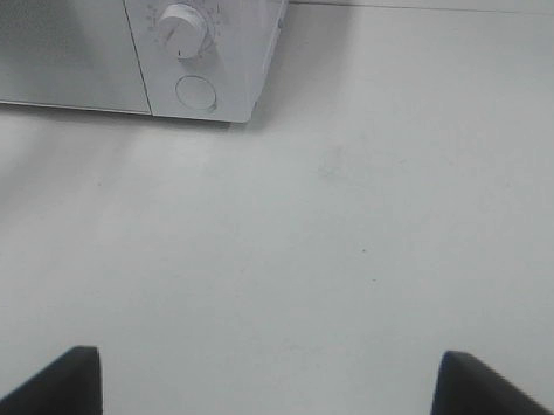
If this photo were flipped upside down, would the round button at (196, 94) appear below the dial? no
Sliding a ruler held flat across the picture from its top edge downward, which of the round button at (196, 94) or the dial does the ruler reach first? the dial
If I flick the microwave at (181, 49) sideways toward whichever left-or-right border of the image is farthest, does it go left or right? right
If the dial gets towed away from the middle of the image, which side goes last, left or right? right
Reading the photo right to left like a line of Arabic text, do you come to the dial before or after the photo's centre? after
